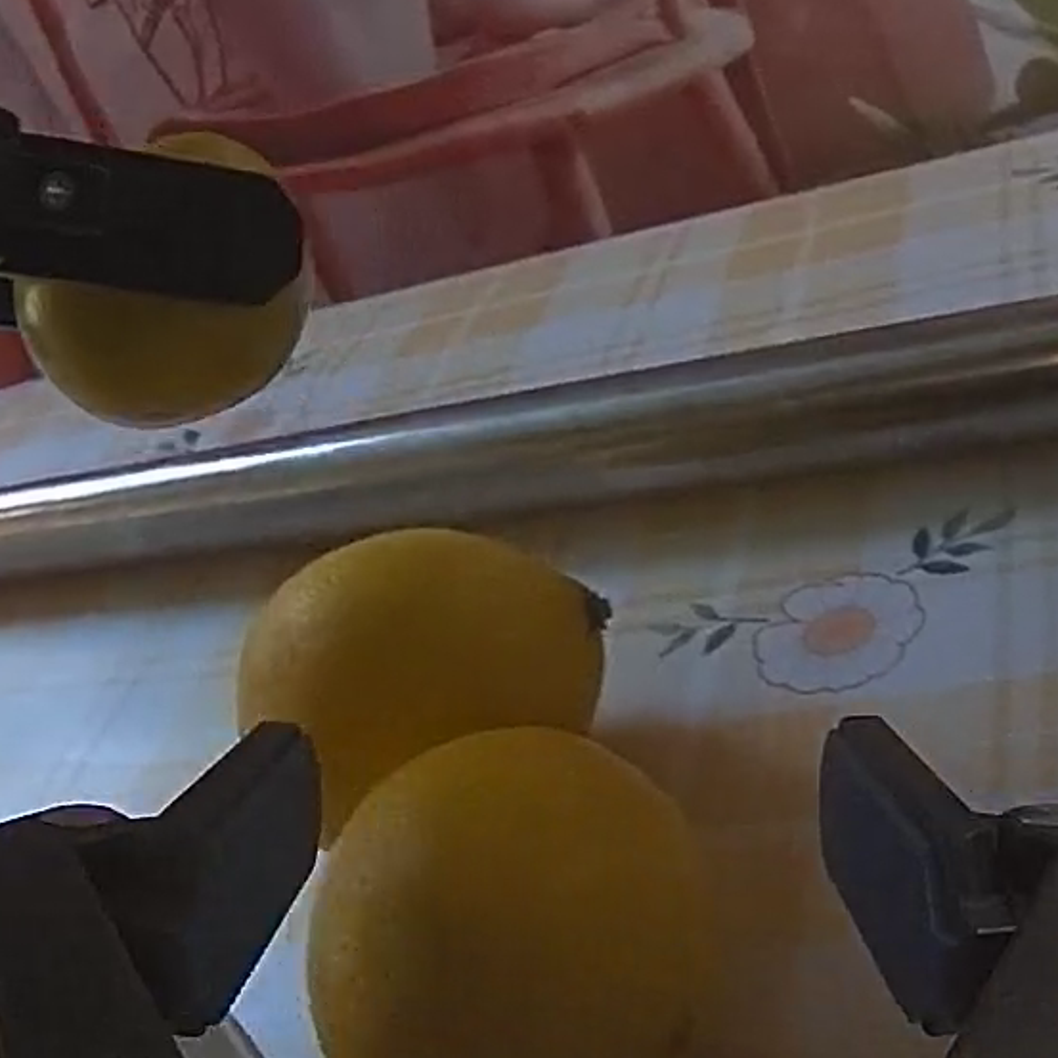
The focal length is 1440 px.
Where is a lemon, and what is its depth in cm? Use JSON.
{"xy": [511, 953], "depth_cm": 16.0}
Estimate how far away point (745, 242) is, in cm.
39.8
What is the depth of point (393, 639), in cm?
21.7
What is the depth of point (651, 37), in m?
0.697
